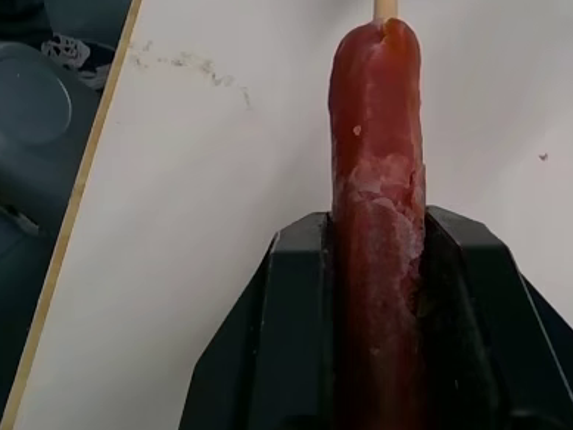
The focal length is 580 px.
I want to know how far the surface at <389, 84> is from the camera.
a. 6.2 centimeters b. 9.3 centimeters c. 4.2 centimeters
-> b
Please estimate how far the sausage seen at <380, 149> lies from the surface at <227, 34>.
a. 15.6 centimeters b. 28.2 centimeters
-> a
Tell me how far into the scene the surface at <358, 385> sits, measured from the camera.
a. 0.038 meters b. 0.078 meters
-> b
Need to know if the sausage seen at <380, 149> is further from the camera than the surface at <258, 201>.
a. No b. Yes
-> a
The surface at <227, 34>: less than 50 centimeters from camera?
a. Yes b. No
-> a
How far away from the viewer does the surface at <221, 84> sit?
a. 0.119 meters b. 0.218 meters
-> b
